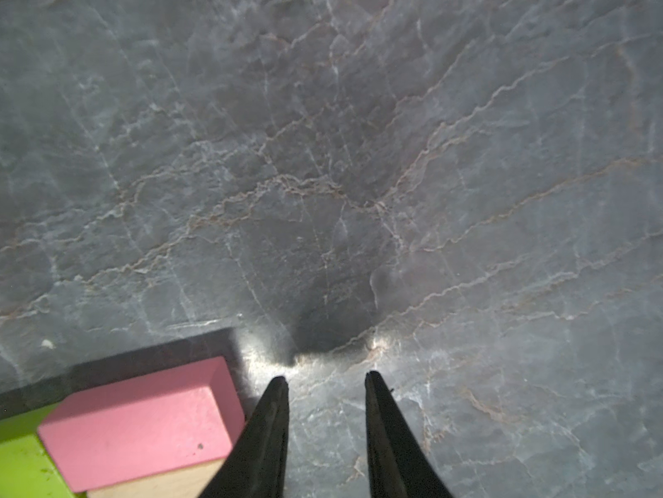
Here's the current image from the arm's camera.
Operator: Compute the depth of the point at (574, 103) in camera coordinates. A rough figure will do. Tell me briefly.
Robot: 92 millimeters.
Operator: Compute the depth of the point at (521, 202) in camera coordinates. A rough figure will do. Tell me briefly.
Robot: 99 millimeters.
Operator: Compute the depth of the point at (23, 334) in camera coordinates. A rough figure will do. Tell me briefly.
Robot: 99 millimeters.
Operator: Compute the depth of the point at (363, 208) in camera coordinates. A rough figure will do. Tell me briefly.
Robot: 96 millimeters.
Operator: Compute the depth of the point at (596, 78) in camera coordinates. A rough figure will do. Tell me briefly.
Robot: 91 millimeters.
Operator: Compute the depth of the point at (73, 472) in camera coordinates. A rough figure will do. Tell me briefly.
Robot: 96 millimeters.
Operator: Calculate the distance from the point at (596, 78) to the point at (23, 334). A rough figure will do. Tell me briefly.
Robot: It's about 213 millimeters.
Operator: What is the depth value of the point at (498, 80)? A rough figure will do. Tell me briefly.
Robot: Estimated at 89 millimeters.
